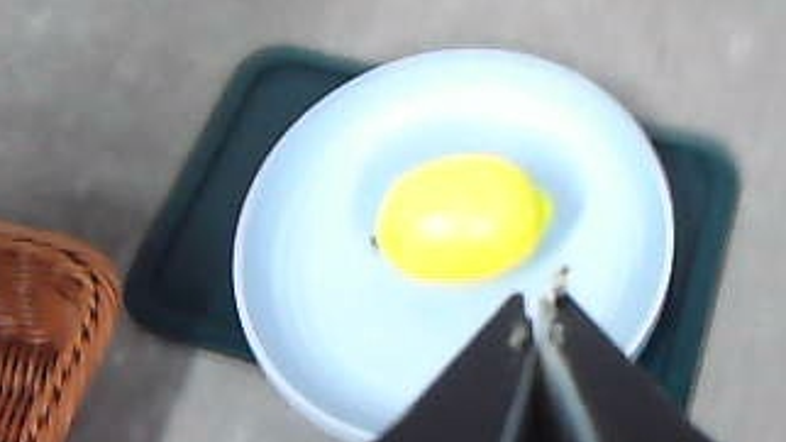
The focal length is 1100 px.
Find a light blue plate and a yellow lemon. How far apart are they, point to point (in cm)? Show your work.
Light blue plate: at (350, 333), depth: about 50.5 cm
Yellow lemon: at (462, 216), depth: about 47.7 cm
Gap in the image plane: about 7.8 cm
Depth gap = 50.5 - 47.7 = 2.8 cm
Straight-line distance = sqrt(gap in the image plane^2 + depth gap^2) = sqrt(7.8^2 + 2.8^2) = 8.3 cm
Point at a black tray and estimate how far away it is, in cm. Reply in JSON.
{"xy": [181, 272], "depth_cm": 53.2}
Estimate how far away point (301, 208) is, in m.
0.531
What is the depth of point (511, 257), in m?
0.486
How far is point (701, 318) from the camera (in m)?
0.500
